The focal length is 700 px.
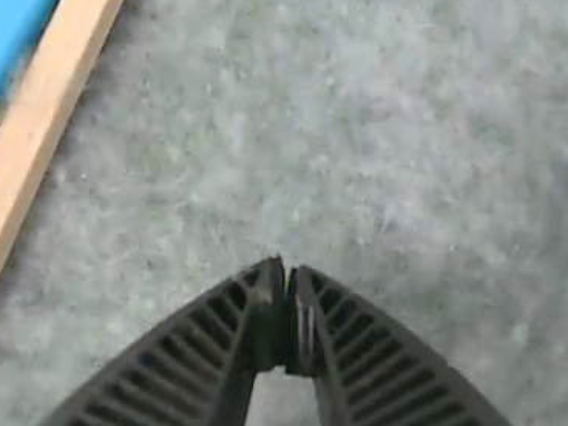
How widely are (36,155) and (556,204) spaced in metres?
0.11

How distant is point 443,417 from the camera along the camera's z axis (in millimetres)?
90

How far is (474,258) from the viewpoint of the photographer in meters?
0.15

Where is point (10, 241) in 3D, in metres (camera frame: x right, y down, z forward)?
(-0.056, 0.006, 0.147)

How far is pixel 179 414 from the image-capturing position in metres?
0.09

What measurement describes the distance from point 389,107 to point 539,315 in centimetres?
5.7

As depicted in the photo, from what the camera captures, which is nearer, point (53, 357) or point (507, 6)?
point (53, 357)

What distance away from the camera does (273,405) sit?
0.480ft

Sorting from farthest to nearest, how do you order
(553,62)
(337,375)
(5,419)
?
(553,62)
(5,419)
(337,375)

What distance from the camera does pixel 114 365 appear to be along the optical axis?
0.322 ft

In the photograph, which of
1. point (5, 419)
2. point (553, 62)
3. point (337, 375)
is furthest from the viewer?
point (553, 62)

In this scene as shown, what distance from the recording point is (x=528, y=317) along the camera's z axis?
15.2 cm

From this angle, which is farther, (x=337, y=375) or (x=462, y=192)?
(x=462, y=192)

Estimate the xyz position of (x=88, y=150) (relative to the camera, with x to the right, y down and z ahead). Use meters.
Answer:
(-0.042, -0.014, 0.153)

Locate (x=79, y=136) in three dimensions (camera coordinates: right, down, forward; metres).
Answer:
(-0.044, -0.017, 0.153)

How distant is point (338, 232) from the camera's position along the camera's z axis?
6.03 inches

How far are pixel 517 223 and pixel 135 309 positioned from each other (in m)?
0.09

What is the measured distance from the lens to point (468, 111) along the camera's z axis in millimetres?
160

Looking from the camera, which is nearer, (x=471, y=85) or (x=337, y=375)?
(x=337, y=375)

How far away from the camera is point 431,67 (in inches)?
6.37

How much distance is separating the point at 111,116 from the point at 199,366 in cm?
7.4

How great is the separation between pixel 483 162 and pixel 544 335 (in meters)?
0.04

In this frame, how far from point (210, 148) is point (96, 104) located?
27 millimetres
